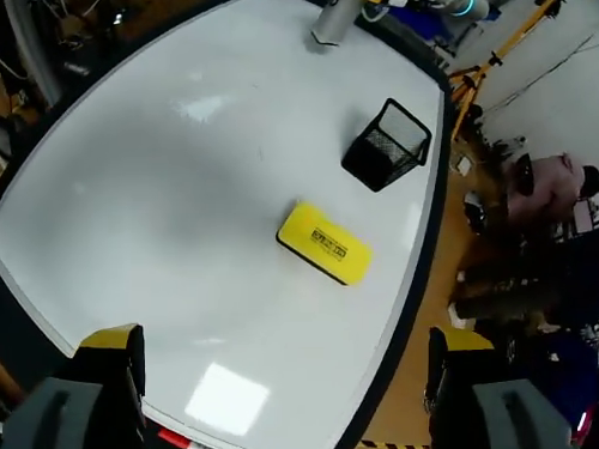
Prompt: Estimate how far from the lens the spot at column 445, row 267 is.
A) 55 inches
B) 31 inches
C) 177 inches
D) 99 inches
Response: A) 55 inches

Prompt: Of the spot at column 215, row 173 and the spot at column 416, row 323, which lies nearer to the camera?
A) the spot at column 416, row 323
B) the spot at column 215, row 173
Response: B) the spot at column 215, row 173

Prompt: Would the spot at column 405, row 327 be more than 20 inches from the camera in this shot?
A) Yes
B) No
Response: B) No

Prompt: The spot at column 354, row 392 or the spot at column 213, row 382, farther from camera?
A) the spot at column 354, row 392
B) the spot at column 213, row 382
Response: A) the spot at column 354, row 392

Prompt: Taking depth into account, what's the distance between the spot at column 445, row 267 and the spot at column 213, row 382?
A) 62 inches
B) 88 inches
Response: A) 62 inches

